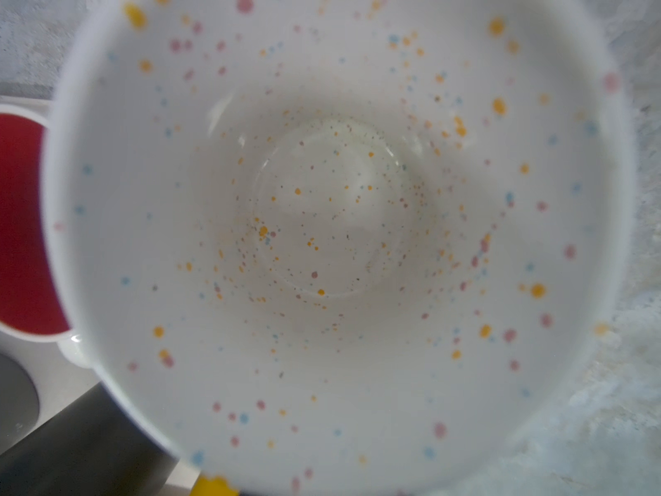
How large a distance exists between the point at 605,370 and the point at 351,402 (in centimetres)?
20.5

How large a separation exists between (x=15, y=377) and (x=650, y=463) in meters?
0.458

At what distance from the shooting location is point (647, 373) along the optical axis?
179 mm

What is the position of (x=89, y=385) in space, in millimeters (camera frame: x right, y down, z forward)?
(-187, 100, 210)

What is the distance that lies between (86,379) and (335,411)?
9.59 inches

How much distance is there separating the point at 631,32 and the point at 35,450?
36.2cm

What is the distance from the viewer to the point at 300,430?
2.50 inches

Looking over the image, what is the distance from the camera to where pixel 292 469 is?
0.184 ft

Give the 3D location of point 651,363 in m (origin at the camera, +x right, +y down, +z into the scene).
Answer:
(0.199, 0.067, 0.178)

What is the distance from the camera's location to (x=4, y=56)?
17.5cm

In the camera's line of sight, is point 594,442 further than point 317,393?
Yes

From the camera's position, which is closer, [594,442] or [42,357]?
[594,442]

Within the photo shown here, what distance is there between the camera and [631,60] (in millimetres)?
150

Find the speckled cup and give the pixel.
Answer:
(335, 215)

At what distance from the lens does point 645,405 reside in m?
0.183

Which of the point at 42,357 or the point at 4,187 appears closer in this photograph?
the point at 4,187

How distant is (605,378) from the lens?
182mm

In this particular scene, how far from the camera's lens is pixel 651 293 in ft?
0.558
